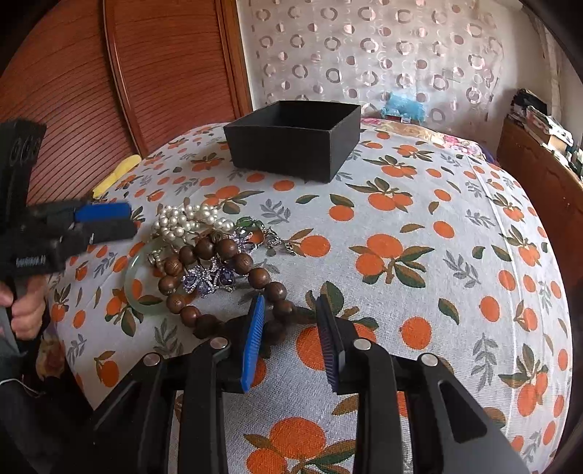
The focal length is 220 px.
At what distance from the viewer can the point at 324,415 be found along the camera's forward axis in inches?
3.48

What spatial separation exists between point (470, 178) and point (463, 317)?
0.210 metres

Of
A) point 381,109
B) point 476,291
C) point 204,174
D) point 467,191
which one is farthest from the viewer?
point 381,109

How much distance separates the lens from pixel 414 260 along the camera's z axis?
146 mm

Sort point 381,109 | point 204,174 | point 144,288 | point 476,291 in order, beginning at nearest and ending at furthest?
point 476,291, point 144,288, point 204,174, point 381,109

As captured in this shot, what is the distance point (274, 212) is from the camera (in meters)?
0.196

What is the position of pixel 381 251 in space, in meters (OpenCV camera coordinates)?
(0.066, 0.004, 0.154)

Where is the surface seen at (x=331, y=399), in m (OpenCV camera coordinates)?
(0.021, 0.078, 0.094)

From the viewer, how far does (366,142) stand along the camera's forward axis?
288 mm

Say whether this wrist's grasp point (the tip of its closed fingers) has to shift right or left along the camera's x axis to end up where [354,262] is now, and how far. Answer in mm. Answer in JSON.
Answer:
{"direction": "right", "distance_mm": 43}

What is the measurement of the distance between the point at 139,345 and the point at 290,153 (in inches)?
8.44

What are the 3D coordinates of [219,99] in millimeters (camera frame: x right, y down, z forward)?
(-402, -836, 1038)

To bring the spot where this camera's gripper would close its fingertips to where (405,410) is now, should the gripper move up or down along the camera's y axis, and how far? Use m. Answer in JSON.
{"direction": "down", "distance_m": 0.049}

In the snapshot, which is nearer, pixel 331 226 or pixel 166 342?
pixel 166 342

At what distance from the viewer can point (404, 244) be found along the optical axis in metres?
0.157

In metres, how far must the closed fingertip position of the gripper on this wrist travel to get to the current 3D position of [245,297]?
0.033

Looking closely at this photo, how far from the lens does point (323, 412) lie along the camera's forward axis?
0.090 meters

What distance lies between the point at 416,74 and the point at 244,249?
2094 mm

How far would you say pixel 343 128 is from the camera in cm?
20.4

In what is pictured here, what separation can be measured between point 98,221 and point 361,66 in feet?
6.935

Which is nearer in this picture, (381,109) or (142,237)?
(142,237)

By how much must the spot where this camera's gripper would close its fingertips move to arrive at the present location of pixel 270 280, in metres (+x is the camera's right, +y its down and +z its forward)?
(-0.014, -0.015, 0.012)

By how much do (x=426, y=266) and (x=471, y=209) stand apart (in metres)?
0.110

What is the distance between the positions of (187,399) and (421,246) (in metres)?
0.174

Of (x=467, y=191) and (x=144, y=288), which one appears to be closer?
(x=144, y=288)

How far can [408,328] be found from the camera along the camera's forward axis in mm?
114

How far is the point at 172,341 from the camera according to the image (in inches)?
4.83
